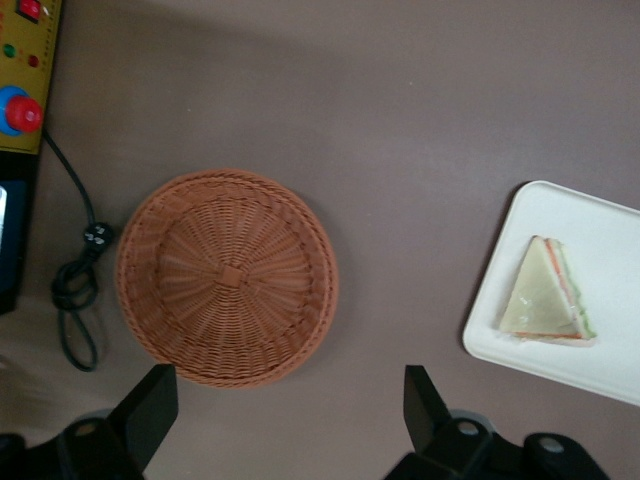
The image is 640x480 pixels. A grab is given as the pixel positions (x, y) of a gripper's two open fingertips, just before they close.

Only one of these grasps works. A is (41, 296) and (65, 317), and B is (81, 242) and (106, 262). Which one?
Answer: B

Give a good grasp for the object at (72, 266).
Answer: [[60, 256], [99, 272]]

